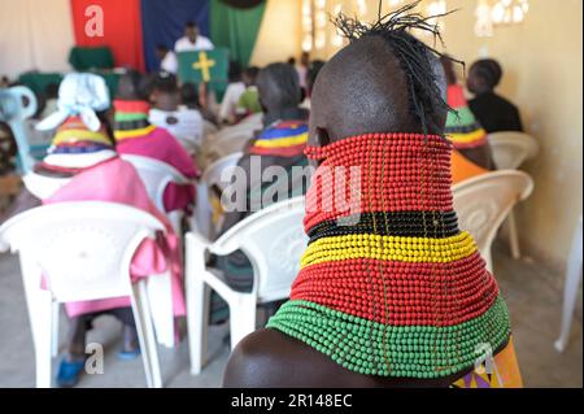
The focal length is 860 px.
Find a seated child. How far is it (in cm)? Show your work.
Position in the image: (100, 183)
Opposite edges: (79, 74), (123, 357)
Size in pixels = √((123 − 79)² + (357 − 74)²) = 286 px
Actual size ≈ 113.5 cm
Depth = focal length × actual size ÷ size in pixels = 860 × 113.5 ÷ 286 = 341.3 cm
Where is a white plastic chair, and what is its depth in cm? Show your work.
Position in the image: (267, 264)
Opposite edges: (191, 371), (303, 197)
Size in pixels = √((303 − 191)² + (371 − 197)²) = 207 px
Actual size ≈ 81.4 cm
Depth = focal length × actual size ÷ size in pixels = 860 × 81.4 ÷ 207 = 338.2 cm
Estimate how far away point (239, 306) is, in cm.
347.6
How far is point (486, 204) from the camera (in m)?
3.54
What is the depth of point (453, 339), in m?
2.07
